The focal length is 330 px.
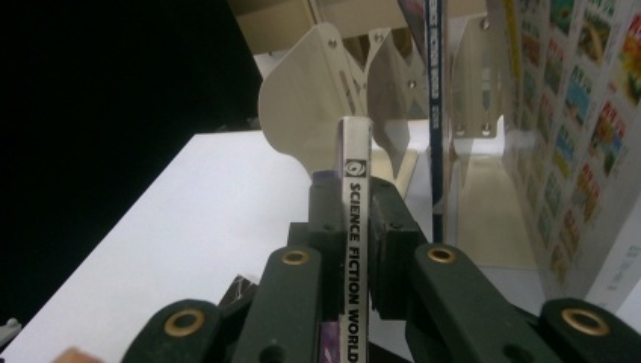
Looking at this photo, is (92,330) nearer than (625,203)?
No

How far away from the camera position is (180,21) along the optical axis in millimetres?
1394

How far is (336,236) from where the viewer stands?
7.5 centimetres

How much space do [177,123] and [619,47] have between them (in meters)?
1.65

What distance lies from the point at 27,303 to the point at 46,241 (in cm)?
19.5

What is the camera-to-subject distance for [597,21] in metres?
0.14

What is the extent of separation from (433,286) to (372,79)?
24.5 centimetres

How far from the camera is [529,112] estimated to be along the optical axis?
0.789 ft

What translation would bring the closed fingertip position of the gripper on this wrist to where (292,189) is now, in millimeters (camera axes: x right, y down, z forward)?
(-46, 4, 327)

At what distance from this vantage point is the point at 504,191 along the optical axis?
32.3 centimetres

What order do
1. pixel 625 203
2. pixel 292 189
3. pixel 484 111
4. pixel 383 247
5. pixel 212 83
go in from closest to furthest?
1. pixel 383 247
2. pixel 625 203
3. pixel 484 111
4. pixel 292 189
5. pixel 212 83

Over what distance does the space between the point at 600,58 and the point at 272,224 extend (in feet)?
1.10

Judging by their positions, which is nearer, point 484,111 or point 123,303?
point 484,111

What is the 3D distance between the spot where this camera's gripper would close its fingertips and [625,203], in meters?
0.12

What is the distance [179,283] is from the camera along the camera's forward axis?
388mm

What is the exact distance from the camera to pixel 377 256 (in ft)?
0.26

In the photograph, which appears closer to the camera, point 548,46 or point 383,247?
point 383,247

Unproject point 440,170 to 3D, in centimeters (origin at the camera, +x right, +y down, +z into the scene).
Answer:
(6.3, -0.6, 17.3)

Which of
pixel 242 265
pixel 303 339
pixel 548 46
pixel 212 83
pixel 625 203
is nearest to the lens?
pixel 303 339

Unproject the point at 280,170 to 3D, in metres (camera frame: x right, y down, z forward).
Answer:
(-0.058, -0.017, 0.480)

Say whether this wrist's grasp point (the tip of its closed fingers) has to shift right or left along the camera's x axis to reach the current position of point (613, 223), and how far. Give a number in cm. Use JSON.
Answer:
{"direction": "right", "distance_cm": 11.8}

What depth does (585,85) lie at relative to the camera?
0.16 m

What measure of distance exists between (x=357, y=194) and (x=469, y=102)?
11.10 inches

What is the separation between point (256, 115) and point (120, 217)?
2.593ft

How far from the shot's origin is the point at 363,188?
89 mm

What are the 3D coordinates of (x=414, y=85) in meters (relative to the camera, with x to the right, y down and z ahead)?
(0.101, -0.104, 0.352)

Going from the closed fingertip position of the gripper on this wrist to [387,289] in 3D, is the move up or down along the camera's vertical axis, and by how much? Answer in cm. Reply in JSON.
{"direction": "down", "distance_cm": 1.9}
